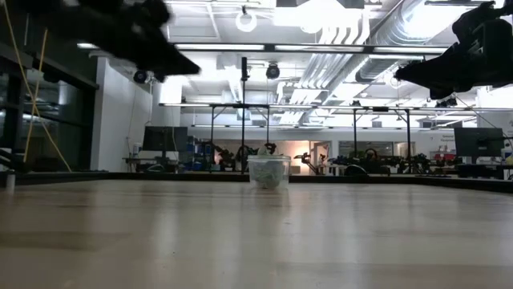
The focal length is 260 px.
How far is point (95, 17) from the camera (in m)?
0.391
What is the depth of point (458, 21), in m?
0.400
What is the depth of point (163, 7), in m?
0.413
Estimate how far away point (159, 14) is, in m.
0.417
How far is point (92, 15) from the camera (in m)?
0.391
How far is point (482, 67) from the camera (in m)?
0.363
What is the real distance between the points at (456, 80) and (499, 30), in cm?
7.4
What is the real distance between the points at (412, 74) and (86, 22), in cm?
49.9
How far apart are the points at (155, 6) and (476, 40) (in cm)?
46.8
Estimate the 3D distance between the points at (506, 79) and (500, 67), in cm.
9.2
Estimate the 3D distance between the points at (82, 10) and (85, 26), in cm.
2.4
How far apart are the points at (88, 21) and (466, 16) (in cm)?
54.9
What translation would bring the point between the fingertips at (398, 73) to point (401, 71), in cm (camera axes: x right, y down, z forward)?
0.1, -0.1, -0.6
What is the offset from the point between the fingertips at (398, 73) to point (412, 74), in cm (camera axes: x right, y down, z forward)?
1.3, 0.5, -1.4
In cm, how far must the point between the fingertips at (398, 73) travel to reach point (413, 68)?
2.1
